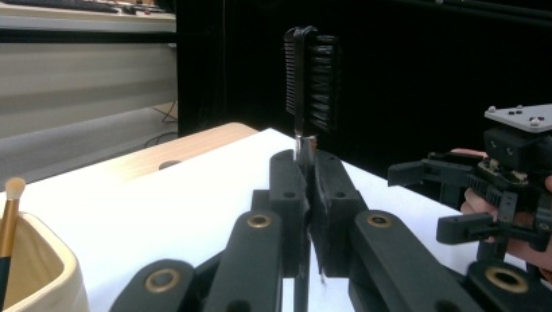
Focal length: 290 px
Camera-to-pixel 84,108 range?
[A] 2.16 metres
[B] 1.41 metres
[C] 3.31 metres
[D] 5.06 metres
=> [B] 1.41 metres
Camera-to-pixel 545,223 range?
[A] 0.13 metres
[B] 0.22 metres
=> [B] 0.22 metres
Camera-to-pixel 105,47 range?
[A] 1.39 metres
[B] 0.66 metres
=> [A] 1.39 metres
